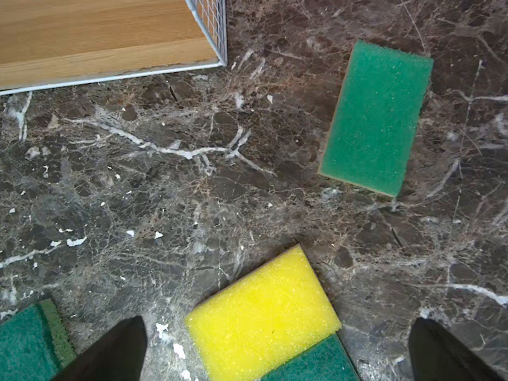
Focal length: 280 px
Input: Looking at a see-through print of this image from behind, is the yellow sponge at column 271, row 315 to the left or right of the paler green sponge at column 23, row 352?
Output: left
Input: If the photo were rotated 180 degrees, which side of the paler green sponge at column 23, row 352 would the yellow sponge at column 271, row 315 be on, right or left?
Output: left
